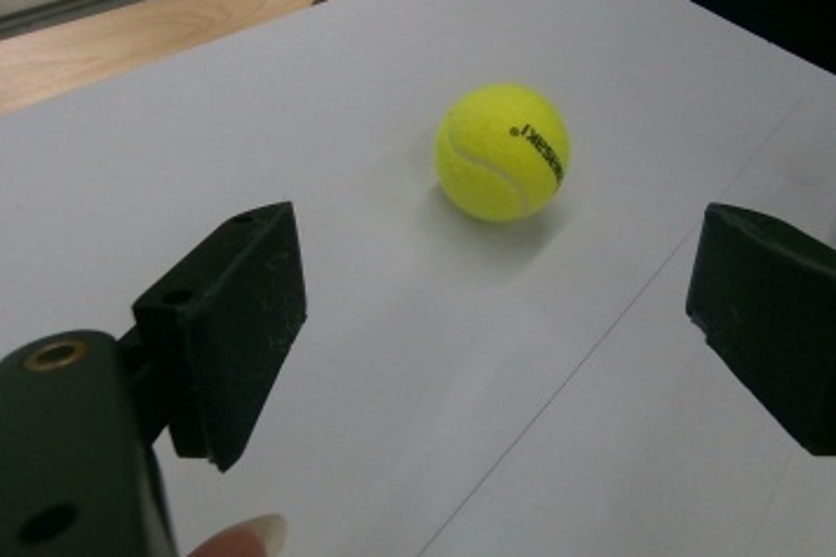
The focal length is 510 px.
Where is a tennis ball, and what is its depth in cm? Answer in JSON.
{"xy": [501, 146], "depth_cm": 22.3}
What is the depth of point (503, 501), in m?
0.19
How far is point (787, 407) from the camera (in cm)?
8.0
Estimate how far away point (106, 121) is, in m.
0.27
